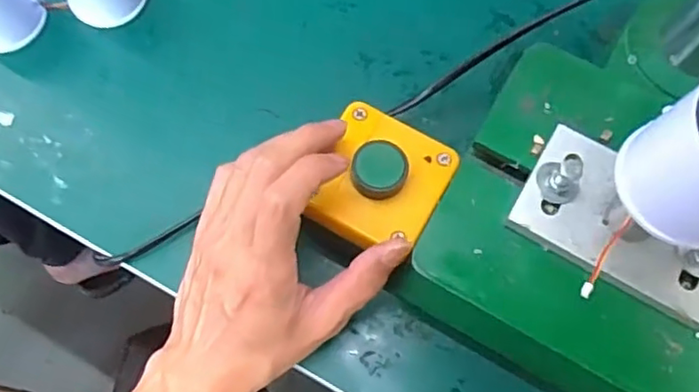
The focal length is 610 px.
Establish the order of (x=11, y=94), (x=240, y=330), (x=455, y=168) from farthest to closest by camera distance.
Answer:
(x=11, y=94) > (x=455, y=168) > (x=240, y=330)

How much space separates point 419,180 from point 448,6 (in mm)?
156

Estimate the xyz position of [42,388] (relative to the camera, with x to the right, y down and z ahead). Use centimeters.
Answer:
(-58.4, 36.6, 112.7)

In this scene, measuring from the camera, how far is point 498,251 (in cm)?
30.9

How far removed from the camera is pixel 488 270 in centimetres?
30.7

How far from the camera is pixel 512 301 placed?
304 mm

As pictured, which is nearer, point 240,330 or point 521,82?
point 240,330

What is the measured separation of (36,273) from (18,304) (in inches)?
3.07

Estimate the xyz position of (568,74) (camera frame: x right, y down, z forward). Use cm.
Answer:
(12.0, -6.7, 34.6)

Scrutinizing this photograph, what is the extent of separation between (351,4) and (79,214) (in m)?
0.23

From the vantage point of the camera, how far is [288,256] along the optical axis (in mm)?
277

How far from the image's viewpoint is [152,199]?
0.38 metres

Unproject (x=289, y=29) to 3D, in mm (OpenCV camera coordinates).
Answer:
(-41, -112, 415)

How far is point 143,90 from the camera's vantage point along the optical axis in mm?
390

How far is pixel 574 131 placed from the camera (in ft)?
1.06

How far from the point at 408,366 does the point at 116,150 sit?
0.734ft

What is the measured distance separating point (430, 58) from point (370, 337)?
0.18m

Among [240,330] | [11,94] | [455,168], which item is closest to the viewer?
[240,330]

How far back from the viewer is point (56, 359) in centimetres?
112.9

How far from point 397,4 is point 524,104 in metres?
0.14

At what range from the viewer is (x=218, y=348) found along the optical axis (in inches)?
11.96

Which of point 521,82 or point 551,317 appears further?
point 521,82

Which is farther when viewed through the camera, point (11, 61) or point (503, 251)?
point (11, 61)
